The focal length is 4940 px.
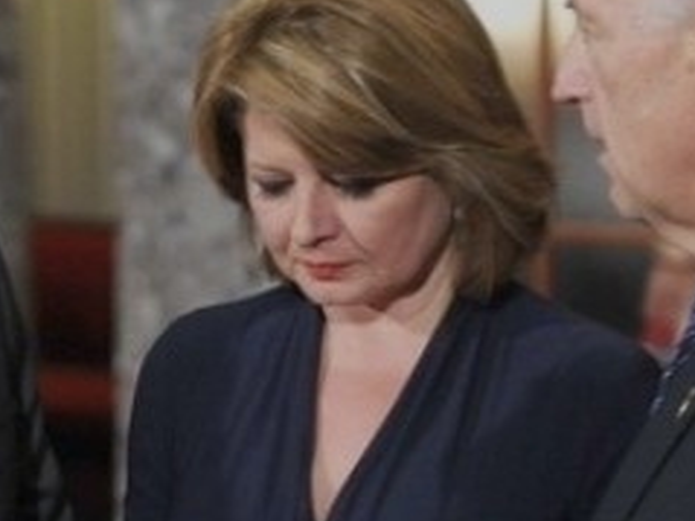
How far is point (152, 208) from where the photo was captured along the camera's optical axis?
922cm

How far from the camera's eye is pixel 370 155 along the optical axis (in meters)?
4.61

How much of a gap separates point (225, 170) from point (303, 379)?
9.0 inches

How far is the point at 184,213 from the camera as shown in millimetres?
9163

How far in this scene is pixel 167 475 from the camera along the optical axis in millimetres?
4767

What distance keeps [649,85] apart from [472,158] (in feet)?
4.14

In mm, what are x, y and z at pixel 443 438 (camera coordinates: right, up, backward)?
(89, -165, -4614)

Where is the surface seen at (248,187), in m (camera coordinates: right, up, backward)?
(-0.10, 0.07, -4.78)

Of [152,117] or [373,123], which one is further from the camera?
[152,117]

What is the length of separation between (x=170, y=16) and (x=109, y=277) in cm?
636

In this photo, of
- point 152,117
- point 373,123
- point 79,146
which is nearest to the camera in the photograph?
point 373,123

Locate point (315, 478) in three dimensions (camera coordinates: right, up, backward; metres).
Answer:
(-0.03, -0.21, -4.68)

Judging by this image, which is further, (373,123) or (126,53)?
(126,53)

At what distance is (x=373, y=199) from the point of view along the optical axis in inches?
184

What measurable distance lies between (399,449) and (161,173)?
4.60 metres

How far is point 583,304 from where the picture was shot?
947 centimetres

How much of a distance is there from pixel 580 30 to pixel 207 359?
136 cm

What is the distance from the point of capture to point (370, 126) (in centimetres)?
459

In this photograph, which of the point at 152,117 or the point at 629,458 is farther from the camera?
the point at 152,117

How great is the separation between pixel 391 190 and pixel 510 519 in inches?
13.7

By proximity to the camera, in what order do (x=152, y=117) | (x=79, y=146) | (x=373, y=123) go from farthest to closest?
(x=79, y=146) > (x=152, y=117) > (x=373, y=123)

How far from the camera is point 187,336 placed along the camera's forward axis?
4.87 m

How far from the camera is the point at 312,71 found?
460 cm
